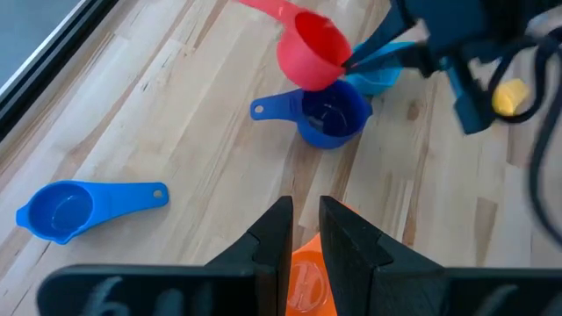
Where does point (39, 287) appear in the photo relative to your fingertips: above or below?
In the photo, point (39, 287) is below the fingertips.
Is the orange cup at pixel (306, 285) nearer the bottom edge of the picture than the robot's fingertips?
Yes.
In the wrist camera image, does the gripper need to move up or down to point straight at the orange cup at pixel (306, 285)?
In my own camera frame, to point at the orange cup at pixel (306, 285) I have to go down.
